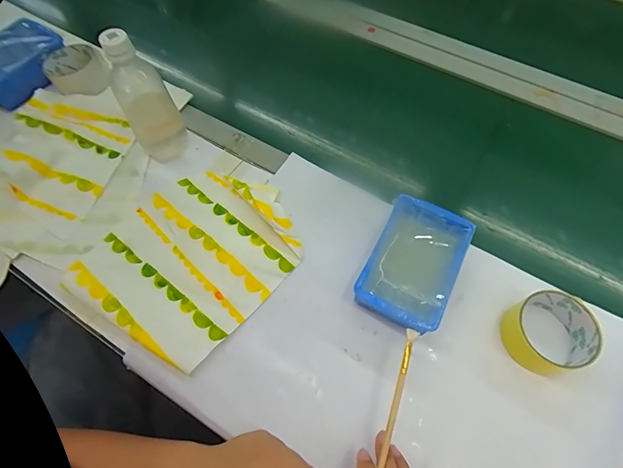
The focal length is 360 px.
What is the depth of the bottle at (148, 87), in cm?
47.6
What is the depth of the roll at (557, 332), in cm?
40.0
